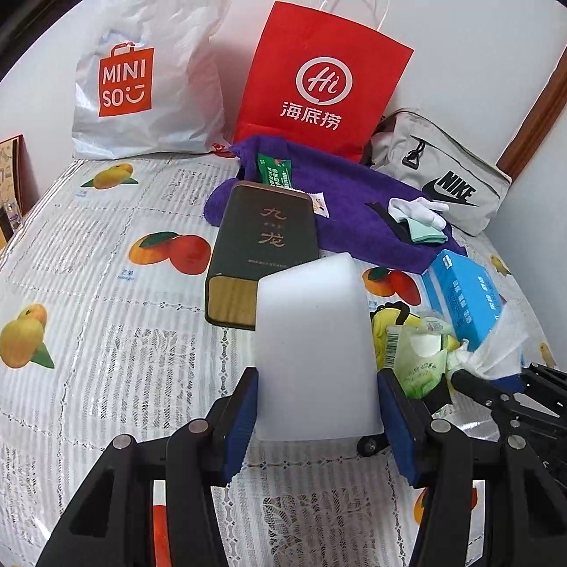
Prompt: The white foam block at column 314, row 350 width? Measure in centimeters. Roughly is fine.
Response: Around 5 cm

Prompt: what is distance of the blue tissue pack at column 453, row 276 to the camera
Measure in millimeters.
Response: Around 283 mm

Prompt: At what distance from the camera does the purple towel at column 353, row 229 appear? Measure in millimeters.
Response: Around 286 mm

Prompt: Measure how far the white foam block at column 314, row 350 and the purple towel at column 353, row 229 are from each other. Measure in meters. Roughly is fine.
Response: Around 0.21 m

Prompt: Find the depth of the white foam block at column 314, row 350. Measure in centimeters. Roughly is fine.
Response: Around 11 cm

